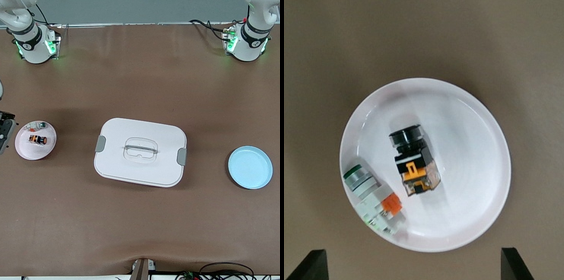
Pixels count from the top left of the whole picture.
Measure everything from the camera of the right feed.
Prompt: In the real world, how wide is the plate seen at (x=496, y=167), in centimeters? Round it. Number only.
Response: 18

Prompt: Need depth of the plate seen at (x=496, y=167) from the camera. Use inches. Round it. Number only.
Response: 12

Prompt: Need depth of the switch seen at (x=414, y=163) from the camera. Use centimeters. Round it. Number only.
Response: 29

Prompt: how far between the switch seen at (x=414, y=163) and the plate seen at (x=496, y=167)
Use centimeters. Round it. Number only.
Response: 8

